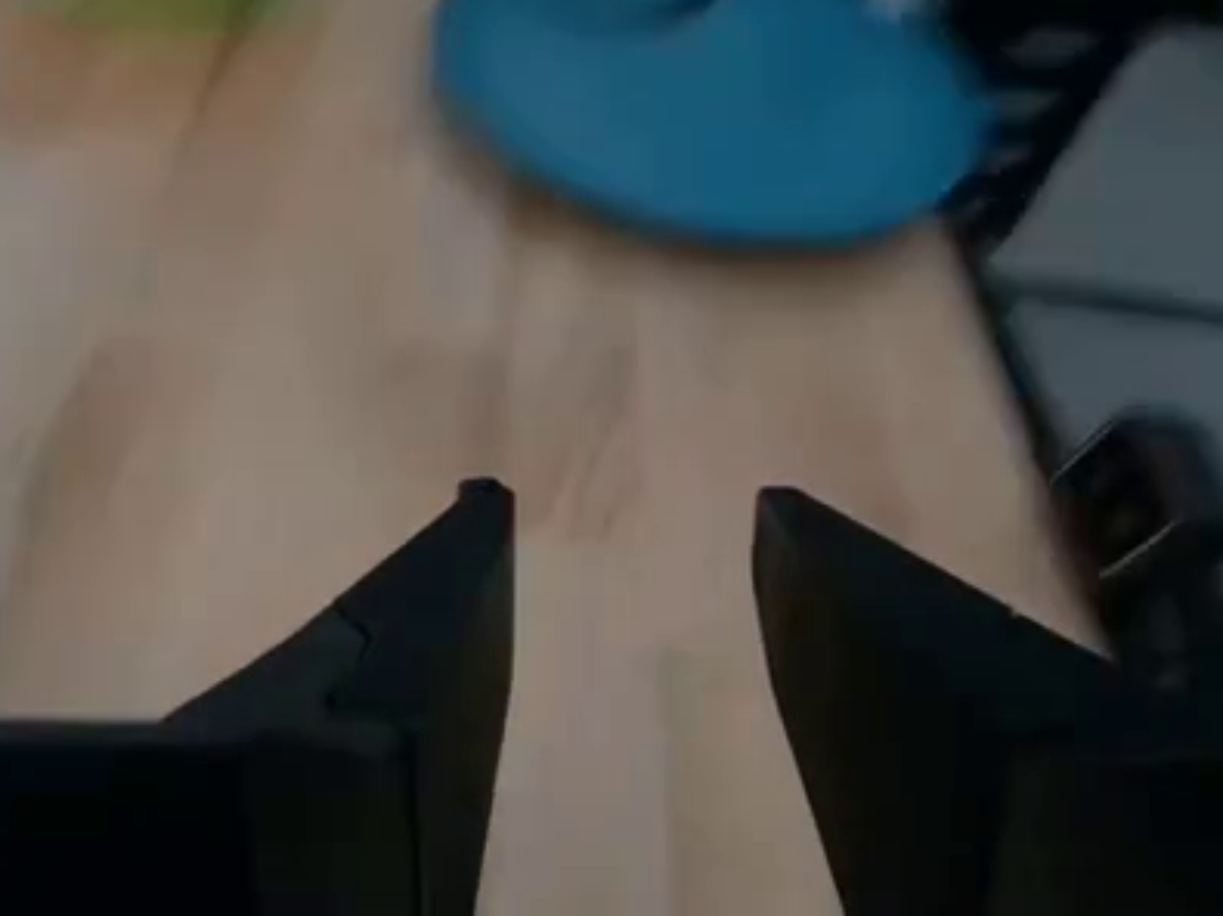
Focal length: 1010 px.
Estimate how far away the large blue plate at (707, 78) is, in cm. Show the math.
Real size ≈ 26.4 cm
Edge pixels: (434, 28), (990, 139)
Apparent size = √((990 - 434)² + (139 - 28)²) = 567 px
Distance from the camera = focal length × real size / apparent size = 1010 × 26.4 / 567 = 47.0 cm
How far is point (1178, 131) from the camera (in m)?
2.330
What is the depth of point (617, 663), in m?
0.286
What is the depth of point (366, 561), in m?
0.291
